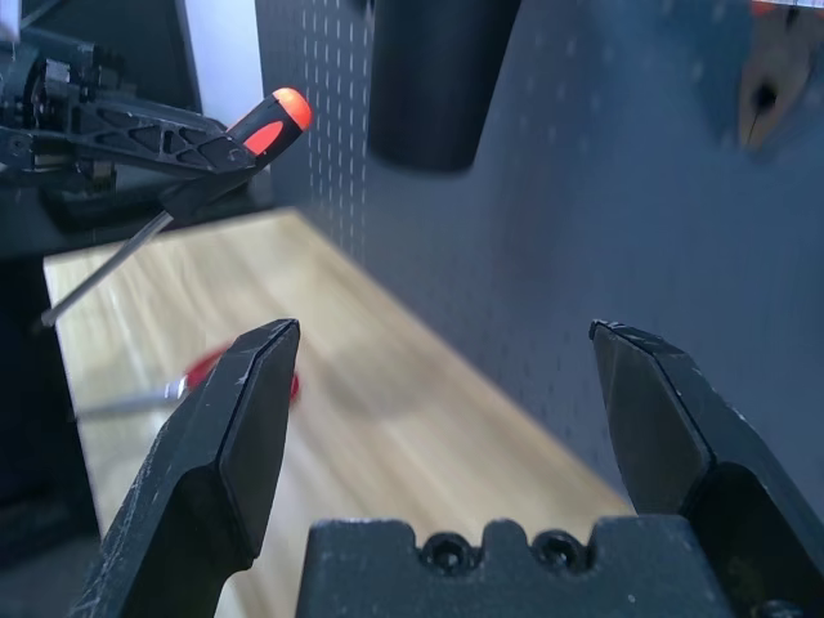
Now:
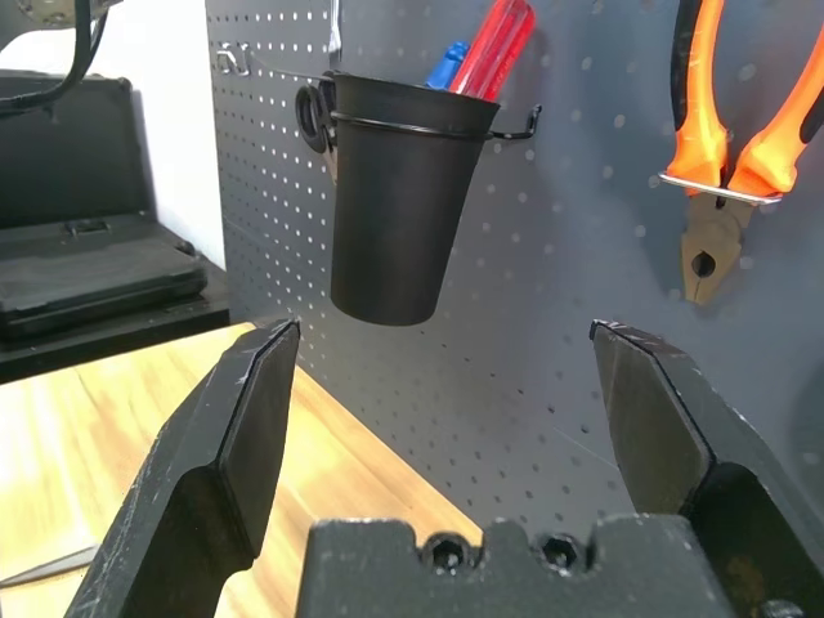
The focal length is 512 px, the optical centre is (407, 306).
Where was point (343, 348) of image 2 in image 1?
[382, 228]
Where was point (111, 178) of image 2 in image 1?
[154, 74]
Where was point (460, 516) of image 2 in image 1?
[491, 387]
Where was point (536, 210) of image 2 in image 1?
[583, 59]
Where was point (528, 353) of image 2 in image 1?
[566, 218]
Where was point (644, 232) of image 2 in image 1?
[699, 70]
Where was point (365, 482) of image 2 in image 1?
[400, 354]
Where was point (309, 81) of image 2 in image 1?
out of view
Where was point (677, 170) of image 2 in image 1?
out of view
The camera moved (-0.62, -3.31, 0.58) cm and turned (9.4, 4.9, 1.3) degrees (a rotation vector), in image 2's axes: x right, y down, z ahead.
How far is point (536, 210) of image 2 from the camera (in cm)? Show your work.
In image 1: (583, 59)
Lens distortion: small
Without the rotation = (583, 59) rotated by (-9.4, -4.9, -1.3) degrees = (522, 157)
Disparity in y = 157 - 210 = -53 px
Pixels from centre = 157 - 306 = -149 px
Depth = (focal length * move down - pixels from centre * move ahead) / disparity = (512 * (-3.31) - (-149) * 0.58) / (-53) = (-1694.72 - (-86.42)) / (-53) = -1608.3 / (-53) = 30.3 cm
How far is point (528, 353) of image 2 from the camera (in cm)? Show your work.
In image 1: (566, 218)
Lens distortion: small
Without the rotation = (566, 218) rotated by (-9.4, -4.9, -1.3) degrees = (516, 301)
Disparity in y = 301 - 353 = -52 px
Pixels from centre = 301 - 306 = -5 px
Depth = (focal length * move down - pixels from centre * move ahead) / disparity = (512 * (-3.31) - (-5) * 0.58) / (-52) = (-1694.72 - (-2.9)) / (-52) = -1691.82 / (-52) = 32.5 cm
